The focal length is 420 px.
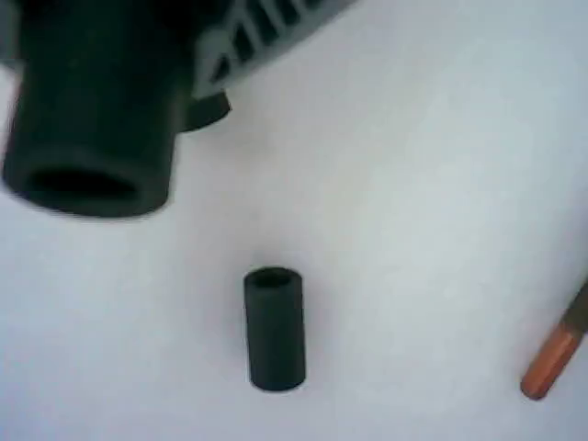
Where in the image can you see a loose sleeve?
(274, 327)

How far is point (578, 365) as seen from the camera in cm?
22.1

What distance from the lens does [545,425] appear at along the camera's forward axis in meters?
0.215

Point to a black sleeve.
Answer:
(93, 124)

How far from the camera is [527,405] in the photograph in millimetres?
220
